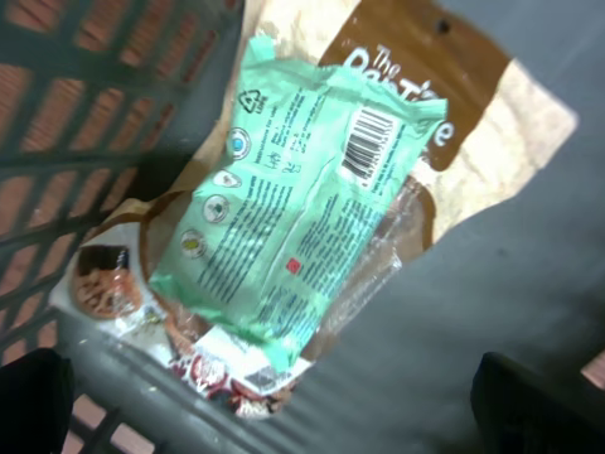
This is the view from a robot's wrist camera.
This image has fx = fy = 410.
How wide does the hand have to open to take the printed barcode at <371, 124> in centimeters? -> 1.4
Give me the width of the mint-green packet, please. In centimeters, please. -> 6.7
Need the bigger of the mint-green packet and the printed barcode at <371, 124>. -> mint-green packet
